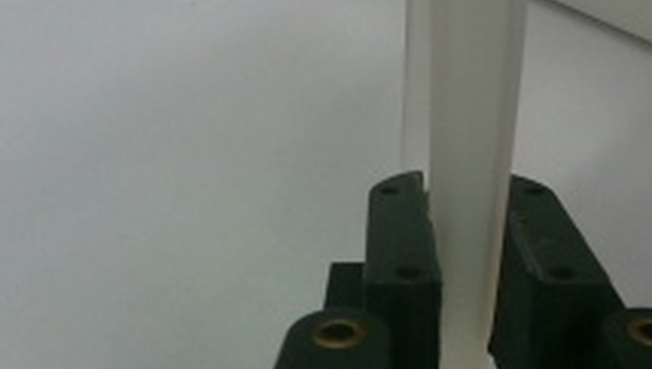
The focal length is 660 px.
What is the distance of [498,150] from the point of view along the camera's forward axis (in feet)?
0.257

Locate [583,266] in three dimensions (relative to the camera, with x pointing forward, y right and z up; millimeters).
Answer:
(78, 32, -10)

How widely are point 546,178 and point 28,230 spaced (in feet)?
0.560

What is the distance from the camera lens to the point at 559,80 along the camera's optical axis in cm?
25.7

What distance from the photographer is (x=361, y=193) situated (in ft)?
0.731

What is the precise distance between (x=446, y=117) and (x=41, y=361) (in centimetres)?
15.3

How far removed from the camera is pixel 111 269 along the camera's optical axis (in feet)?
0.680

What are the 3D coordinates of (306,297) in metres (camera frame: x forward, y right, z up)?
(0.197, -0.005, -0.033)

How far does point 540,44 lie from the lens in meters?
0.274

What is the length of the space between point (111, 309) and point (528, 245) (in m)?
0.146

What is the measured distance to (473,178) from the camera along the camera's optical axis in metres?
0.081

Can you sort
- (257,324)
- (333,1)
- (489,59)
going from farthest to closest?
(333,1) → (257,324) → (489,59)

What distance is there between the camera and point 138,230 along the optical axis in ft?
0.712

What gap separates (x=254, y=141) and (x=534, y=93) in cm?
11.0

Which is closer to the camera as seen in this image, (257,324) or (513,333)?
(513,333)

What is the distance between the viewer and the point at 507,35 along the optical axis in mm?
71

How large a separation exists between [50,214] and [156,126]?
4.9 centimetres

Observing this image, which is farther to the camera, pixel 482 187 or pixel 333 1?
pixel 333 1

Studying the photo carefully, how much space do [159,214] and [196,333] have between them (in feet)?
0.155

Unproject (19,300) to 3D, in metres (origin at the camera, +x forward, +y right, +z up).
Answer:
(0.201, -0.087, -0.033)

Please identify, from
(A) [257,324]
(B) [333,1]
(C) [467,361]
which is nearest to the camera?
(C) [467,361]

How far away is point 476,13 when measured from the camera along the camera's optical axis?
2.74 inches
